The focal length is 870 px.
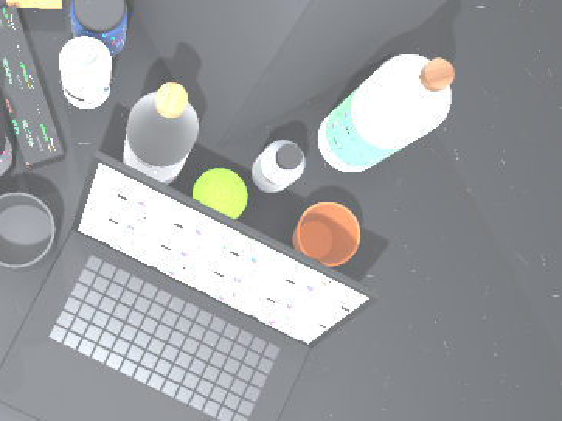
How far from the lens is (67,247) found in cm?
106.1

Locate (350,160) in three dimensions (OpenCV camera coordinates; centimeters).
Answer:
(8.5, -6.2, 109.9)

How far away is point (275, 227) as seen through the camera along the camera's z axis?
1.13m

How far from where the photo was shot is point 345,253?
1.08 m

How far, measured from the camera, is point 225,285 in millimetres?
1038

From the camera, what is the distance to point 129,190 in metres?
0.92

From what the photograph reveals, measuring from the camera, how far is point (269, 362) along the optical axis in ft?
3.58

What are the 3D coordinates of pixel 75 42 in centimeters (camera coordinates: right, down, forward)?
(-22.9, -18.6, 95.8)

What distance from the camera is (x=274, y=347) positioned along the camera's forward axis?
1097 mm

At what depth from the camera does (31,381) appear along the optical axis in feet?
3.39

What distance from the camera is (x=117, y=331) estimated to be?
106.0 cm

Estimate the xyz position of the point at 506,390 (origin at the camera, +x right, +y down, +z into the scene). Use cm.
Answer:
(29.3, 23.5, 116.5)

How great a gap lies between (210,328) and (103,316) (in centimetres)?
13.3
